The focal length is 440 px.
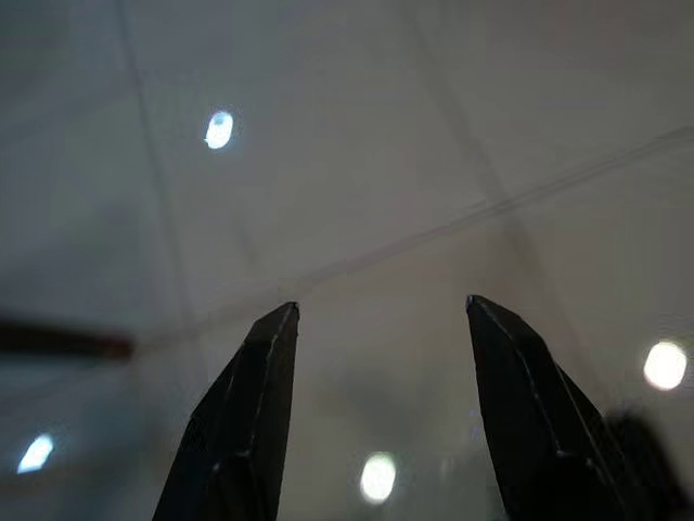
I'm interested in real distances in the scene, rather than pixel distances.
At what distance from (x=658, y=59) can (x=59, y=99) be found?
3.960 feet

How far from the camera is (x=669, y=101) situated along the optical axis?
80.9cm

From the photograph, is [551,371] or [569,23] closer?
[551,371]

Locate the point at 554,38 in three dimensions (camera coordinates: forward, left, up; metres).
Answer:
(0.843, -0.387, 0.420)

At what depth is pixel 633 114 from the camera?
81.0 centimetres

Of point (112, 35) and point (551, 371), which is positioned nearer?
point (551, 371)

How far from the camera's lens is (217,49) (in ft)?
3.006

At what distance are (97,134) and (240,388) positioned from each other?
1017 mm

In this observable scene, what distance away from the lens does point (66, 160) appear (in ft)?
2.984

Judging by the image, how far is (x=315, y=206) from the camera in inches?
32.25

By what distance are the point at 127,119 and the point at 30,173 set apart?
0.754ft

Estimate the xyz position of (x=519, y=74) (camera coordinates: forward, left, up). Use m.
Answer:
(0.833, -0.317, 0.348)

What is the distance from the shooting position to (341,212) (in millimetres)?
813

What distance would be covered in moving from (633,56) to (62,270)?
1154 millimetres

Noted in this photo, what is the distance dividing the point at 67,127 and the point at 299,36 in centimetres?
52.3

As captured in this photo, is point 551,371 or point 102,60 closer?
point 551,371

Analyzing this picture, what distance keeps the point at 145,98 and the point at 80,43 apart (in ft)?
0.798

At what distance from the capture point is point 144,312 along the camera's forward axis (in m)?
0.810

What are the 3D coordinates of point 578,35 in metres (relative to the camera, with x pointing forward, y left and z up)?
(0.843, -0.433, 0.427)

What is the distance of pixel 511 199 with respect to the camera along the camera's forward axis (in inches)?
30.89

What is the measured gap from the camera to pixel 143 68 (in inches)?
36.80
